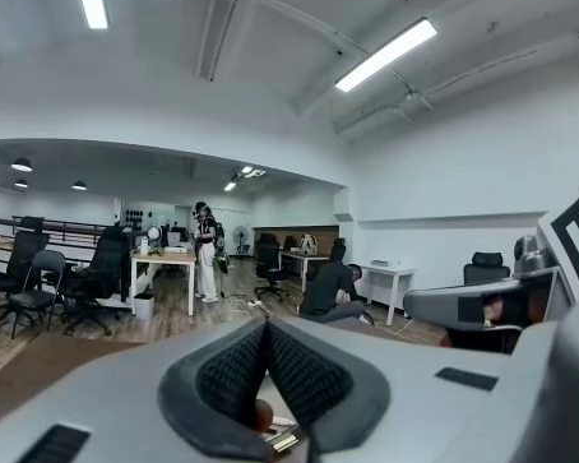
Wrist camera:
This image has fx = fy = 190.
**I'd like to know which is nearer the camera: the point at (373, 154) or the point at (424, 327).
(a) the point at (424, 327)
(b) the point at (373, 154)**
(a)

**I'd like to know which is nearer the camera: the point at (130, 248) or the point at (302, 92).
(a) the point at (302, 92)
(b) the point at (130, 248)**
(b)

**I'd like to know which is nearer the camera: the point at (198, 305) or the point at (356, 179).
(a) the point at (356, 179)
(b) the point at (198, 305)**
(b)

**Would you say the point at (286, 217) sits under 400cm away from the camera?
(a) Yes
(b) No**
(b)

